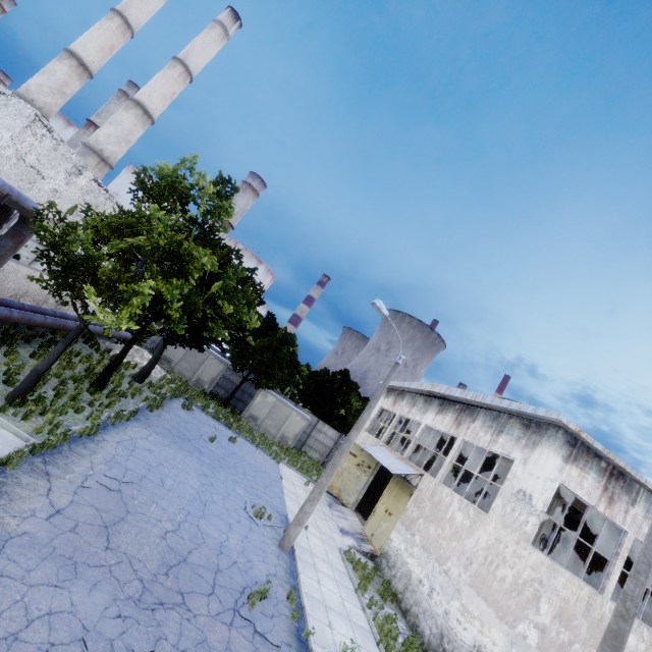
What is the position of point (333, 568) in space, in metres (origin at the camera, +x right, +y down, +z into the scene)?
(0.32, 10.17, 13.65)

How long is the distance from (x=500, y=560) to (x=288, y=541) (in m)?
7.80

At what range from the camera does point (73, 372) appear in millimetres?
14258

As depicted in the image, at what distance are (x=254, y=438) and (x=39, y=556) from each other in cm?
1891

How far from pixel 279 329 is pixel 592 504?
1154 inches

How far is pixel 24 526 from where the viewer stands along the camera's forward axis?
21.5 feet

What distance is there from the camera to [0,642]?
4.68 metres

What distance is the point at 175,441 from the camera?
15.4 m

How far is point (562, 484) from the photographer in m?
12.7

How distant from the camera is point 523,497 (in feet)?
40.9

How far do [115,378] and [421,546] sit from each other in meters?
17.2

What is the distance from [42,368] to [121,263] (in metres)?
4.06

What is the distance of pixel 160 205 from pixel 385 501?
19539 millimetres

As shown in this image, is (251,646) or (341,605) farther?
(341,605)

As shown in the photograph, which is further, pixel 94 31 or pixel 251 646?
pixel 94 31

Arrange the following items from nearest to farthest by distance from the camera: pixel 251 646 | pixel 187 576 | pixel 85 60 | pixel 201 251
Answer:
pixel 251 646 → pixel 187 576 → pixel 201 251 → pixel 85 60

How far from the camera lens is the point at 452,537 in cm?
1408

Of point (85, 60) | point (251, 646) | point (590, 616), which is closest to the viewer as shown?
point (251, 646)

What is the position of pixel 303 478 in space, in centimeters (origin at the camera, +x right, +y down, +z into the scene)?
(-170, 1132, 2423)

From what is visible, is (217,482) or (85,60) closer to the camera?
(217,482)

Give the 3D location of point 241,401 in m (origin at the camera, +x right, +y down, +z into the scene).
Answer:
(-8.42, 7.60, 32.66)

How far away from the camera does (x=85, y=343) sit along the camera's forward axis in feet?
66.3

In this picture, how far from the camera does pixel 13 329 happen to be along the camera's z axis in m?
15.3
